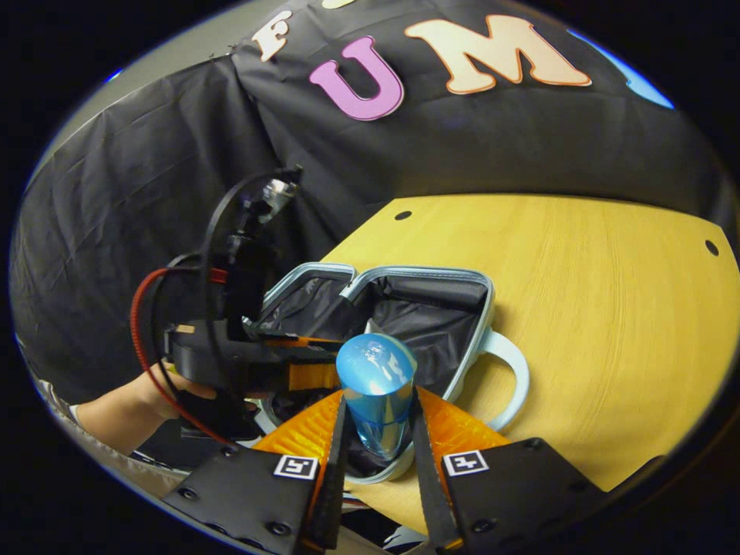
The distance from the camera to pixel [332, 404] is 11.6 cm.
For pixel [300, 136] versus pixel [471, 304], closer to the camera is pixel [471, 304].
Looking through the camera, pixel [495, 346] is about 27.9 cm away.
